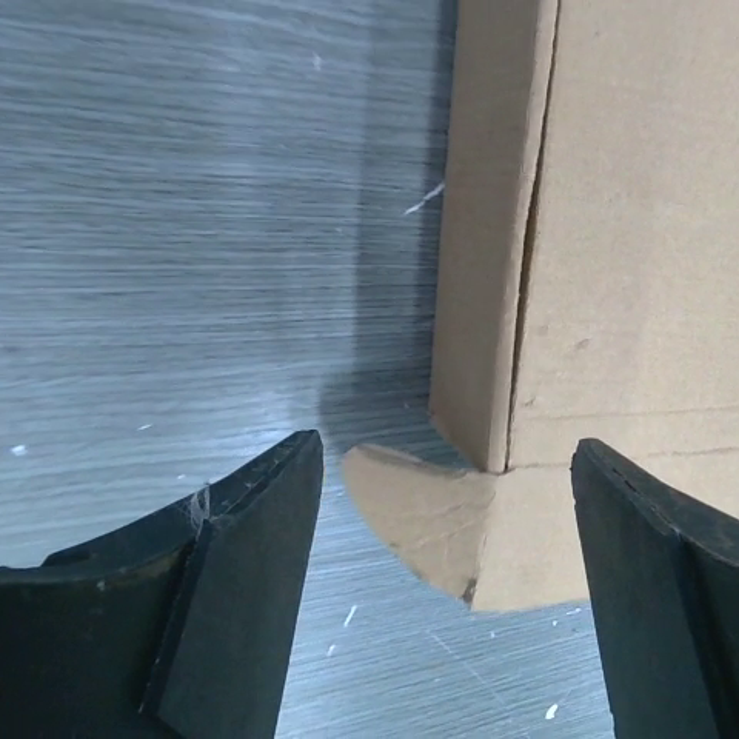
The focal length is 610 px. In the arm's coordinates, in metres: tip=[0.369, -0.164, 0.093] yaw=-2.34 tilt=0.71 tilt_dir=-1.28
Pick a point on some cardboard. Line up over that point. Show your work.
Cardboard: pixel (690, 253)
Where the gripper would land: (355, 360)
Offset right in the image ≈ 0.093 m
Offset up in the image ≈ 0.042 m
Image right, in the arm's axes = (cos(yaw), sin(yaw)) = (cos(-2.34), sin(-2.34)) = (-0.696, -0.718)
Image up, in the arm's axes = (-sin(yaw), cos(yaw)) = (0.718, -0.696)
Move = offset right × image right + offset up × image up = 0.093 × (-0.696, -0.718) + 0.042 × (0.718, -0.696) = (-0.035, -0.096) m
New position = tip + move = (0.369, -0.164) + (-0.035, -0.096) = (0.334, -0.260) m
Distance to move = √((-0.035)² + (-0.096)²) = 0.102 m
Lined up before moving (within 0.02 m)? 0.102 ≥ 0.02, so no
